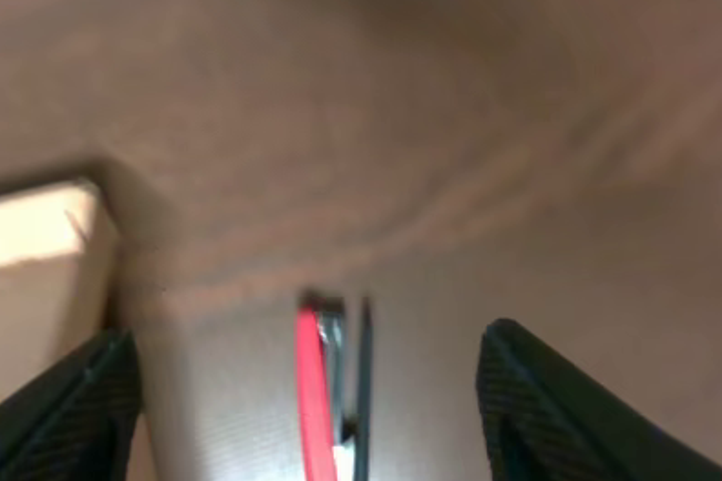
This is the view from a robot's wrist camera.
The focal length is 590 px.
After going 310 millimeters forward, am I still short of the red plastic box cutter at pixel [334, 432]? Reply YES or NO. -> NO
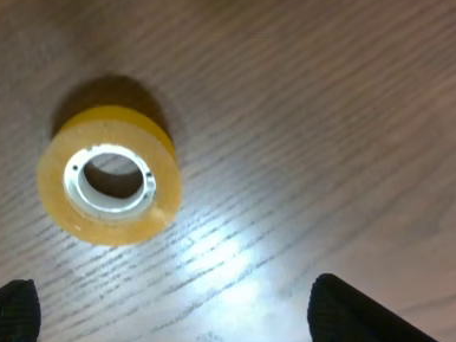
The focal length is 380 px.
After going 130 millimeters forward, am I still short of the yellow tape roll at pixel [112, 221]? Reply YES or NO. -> NO
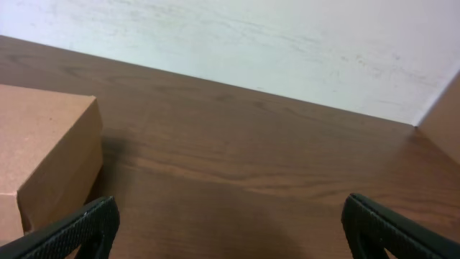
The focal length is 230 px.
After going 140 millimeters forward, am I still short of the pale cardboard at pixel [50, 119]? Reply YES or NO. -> NO
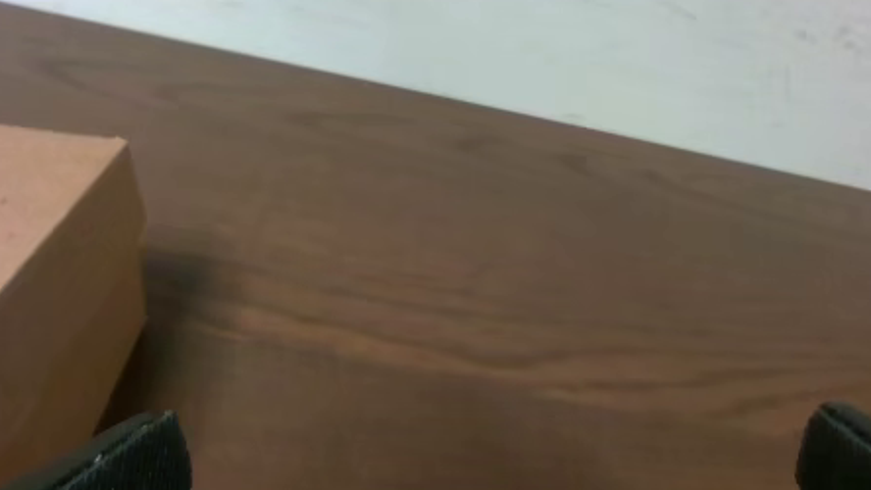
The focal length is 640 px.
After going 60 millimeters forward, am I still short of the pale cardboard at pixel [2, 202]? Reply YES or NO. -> YES
